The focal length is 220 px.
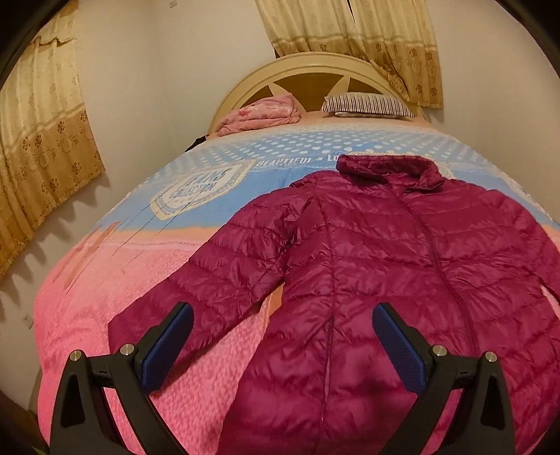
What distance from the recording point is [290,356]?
16.9 centimetres

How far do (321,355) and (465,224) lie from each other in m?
0.302

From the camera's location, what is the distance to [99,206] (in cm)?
116.2

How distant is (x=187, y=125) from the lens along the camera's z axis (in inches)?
69.90

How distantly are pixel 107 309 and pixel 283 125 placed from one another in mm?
1283

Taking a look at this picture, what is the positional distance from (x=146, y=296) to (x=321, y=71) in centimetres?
180.1

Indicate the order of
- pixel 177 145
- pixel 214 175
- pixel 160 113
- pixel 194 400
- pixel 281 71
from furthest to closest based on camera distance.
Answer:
pixel 177 145, pixel 160 113, pixel 281 71, pixel 214 175, pixel 194 400

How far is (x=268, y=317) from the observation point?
232 millimetres

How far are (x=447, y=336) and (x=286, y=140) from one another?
0.875m

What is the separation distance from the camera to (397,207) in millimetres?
328

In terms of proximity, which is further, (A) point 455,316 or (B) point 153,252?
(B) point 153,252

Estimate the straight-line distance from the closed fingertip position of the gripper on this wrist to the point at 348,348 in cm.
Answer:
9.4

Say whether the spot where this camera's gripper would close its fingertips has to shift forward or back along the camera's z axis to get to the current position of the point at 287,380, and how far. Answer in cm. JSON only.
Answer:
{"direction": "forward", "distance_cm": 2.3}

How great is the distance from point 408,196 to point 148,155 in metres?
2.055

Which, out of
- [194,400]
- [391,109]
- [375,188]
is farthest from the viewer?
[391,109]

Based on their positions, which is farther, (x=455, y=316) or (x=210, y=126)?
(x=210, y=126)

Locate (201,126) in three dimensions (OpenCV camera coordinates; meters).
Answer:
(-0.776, -1.099, 1.765)

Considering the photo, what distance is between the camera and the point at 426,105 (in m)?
1.180

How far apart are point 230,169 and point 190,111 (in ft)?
5.319

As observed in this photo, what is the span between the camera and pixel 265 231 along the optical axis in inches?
11.96

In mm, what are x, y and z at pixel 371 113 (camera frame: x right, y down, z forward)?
(591, -835, 1155)

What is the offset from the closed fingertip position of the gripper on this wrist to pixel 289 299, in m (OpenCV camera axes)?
(0.009, 0.029, 0.095)

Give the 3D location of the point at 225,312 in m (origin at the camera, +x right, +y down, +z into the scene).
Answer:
(-0.065, 0.083, 0.232)

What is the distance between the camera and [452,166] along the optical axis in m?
0.481

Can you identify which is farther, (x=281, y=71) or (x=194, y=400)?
(x=281, y=71)

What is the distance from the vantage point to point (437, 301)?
0.183m

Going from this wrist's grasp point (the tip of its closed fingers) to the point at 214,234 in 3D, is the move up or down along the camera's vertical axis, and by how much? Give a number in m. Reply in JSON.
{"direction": "up", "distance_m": 0.044}
